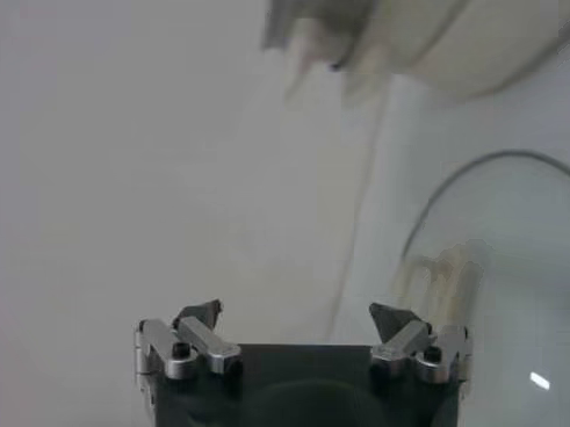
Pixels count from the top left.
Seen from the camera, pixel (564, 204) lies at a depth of 26.1 cm.
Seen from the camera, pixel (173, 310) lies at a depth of 64.4 cm.
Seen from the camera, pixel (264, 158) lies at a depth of 64.2 cm.
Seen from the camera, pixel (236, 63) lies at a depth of 62.4 cm.
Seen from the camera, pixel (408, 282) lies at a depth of 44.3 cm.
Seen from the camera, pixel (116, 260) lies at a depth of 62.7 cm.
